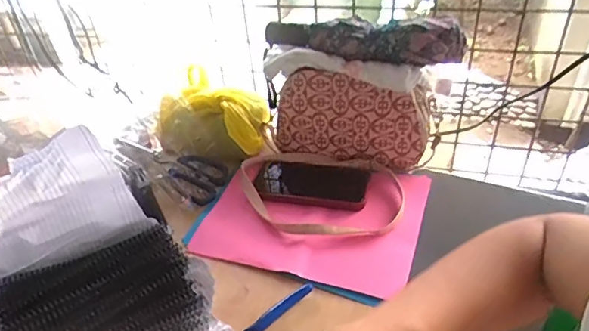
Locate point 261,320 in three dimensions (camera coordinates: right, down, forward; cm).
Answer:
(-3.8, 18.0, 56.2)

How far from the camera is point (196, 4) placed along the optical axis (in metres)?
0.80

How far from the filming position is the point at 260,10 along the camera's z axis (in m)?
0.78

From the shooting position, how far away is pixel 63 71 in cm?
92.5

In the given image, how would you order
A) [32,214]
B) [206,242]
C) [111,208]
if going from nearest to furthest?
[32,214] < [111,208] < [206,242]

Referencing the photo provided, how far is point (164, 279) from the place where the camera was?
1.907ft

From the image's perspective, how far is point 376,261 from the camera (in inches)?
24.69

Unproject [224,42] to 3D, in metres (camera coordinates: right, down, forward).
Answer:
(-0.119, -0.210, 0.836)

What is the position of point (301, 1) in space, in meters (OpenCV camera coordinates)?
(0.010, -0.253, 0.762)

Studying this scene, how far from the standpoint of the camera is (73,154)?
0.58m

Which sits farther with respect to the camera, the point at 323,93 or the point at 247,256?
the point at 323,93

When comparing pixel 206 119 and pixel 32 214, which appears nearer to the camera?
pixel 32 214

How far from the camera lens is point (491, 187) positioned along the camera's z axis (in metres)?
0.86

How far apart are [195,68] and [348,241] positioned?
0.41 metres

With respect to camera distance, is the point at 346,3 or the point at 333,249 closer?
the point at 333,249

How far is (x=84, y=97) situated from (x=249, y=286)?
568 millimetres

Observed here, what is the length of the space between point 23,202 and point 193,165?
285mm

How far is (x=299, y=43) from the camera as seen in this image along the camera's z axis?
0.73 m

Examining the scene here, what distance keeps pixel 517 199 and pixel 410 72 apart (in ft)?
1.14

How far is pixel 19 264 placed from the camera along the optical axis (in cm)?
58.2

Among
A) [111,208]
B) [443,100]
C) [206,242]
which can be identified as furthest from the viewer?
[443,100]

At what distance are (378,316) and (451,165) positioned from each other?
0.61m

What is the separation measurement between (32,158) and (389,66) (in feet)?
1.55
